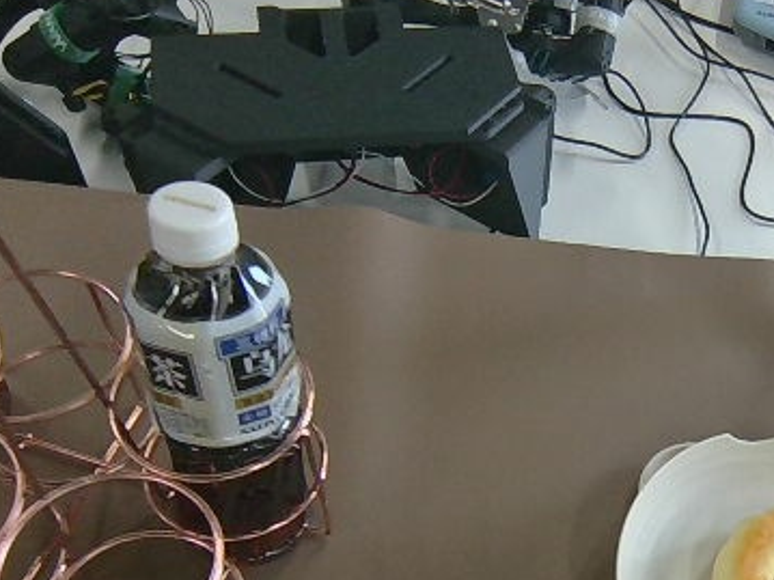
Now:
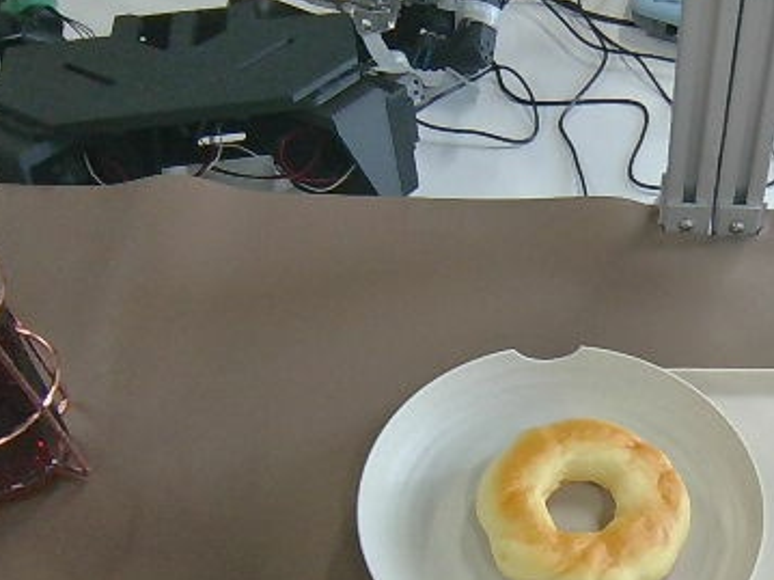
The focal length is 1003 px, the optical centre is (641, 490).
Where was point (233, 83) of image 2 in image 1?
[404, 106]
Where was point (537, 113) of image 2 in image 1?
[649, 125]
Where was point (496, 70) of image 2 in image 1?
[604, 73]
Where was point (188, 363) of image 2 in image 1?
[400, 417]
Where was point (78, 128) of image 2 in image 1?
[253, 147]
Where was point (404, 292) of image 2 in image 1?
[594, 351]
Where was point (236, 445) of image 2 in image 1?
[461, 508]
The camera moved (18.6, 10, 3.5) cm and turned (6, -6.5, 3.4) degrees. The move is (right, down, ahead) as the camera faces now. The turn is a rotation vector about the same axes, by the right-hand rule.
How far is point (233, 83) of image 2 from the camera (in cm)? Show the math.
Same point in image 1: (404, 106)
Lens distortion: small
With the camera's turn undone = (404, 106) rotated by (-6, 6.5, -3.4) degrees = (509, 239)
Shift in x = 509 - 233 = 276 px
Pixels from centre = 509 - 641 = -132 px
Depth = (focal length × move right - pixels from centre × move ahead) / shift = (1003 × 18.6 - (-132) × 3.5) / 276 = (18655.8 - (-462)) / 276 = 19117.8 / 276 = 69.3 cm
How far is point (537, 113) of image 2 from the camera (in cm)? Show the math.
Same point in image 1: (649, 125)
Lens distortion: small
With the camera's turn undone = (649, 125) rotated by (-6, 6.5, -3.4) degrees = (743, 235)
Shift in x = 743 - 537 = 206 px
Pixels from centre = 743 - 641 = 102 px
Depth = (focal length × move right - pixels from centre × move ahead) / shift = (1003 × 18.6 - 102 × 3.5) / 206 = (18655.8 - 357) / 206 = 18298.8 / 206 = 88.8 cm
